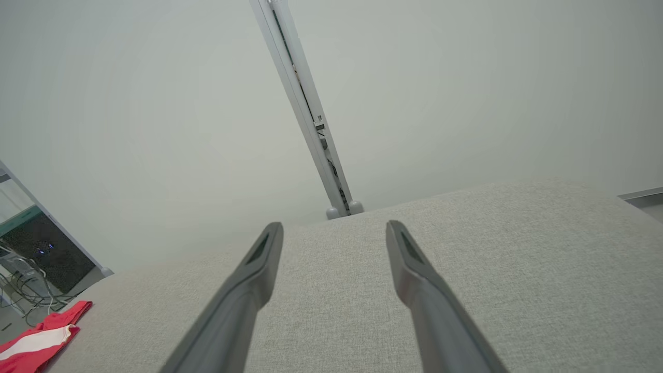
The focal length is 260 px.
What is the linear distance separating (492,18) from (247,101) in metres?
0.561

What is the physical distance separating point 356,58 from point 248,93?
0.268 meters

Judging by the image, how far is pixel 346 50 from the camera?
1.845 feet

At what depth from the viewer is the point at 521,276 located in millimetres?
253

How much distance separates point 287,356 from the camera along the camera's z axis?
0.828 feet

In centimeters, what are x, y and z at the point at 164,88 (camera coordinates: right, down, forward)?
(-41.5, -29.3, 62.8)

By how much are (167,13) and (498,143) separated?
32.49 inches

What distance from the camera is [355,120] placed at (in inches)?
25.26

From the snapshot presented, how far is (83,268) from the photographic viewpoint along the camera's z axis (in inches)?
67.01

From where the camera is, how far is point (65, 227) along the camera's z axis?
35.24 inches

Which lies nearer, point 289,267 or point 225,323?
point 225,323

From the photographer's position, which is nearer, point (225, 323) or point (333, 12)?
point (225, 323)

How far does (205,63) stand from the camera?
0.593m

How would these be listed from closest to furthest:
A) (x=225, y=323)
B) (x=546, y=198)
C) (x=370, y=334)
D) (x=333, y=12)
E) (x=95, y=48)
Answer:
(x=225, y=323)
(x=370, y=334)
(x=546, y=198)
(x=333, y=12)
(x=95, y=48)

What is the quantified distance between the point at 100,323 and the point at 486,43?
0.903 meters

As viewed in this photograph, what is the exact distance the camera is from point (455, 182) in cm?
69.5

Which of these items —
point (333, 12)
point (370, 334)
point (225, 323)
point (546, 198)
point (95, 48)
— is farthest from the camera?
point (95, 48)

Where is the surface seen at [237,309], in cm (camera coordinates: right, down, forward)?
(-2.6, 2.8, 7.0)

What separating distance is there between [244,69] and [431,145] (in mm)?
491

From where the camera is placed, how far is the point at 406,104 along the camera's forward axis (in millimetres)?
608

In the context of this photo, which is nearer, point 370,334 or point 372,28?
point 370,334

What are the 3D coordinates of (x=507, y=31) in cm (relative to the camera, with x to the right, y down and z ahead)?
(36.2, -35.9, 50.8)
